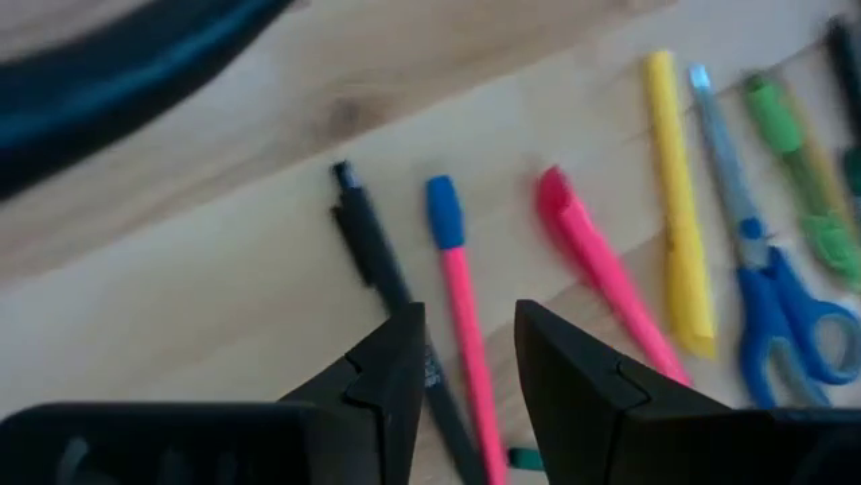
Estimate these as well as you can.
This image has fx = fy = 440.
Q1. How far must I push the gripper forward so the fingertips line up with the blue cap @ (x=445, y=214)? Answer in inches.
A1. 2.0 in

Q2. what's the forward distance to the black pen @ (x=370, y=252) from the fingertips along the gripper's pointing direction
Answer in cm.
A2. 4.3 cm

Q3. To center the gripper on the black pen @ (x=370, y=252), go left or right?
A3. left

